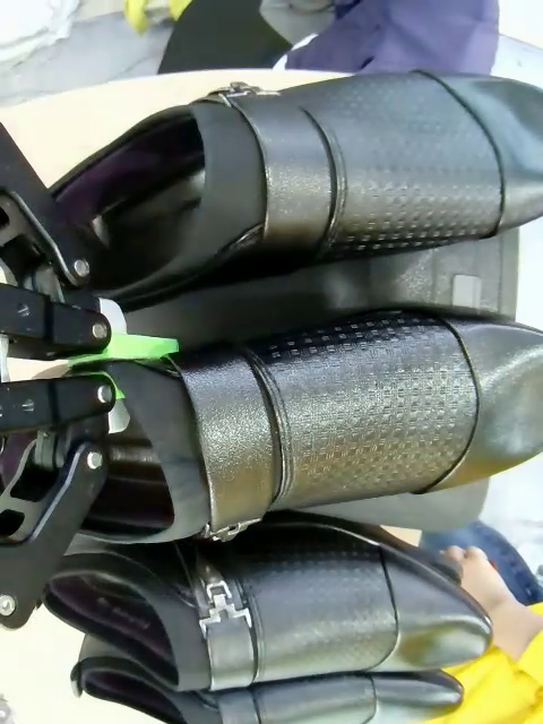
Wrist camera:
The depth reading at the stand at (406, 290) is 0.184 m.
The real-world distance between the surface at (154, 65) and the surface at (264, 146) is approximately 1.405 m.
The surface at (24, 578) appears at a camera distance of 0.072 m.
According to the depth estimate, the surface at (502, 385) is 0.136 m from the camera.
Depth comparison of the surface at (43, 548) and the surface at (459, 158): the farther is the surface at (459, 158).
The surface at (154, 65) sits 1.089 m from the camera.
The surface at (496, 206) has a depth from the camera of 0.141 m.
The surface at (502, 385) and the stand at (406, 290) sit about 0.068 m from each other.
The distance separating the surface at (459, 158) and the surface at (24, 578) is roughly 0.193 m.
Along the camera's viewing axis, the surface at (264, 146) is 0.119 m out.
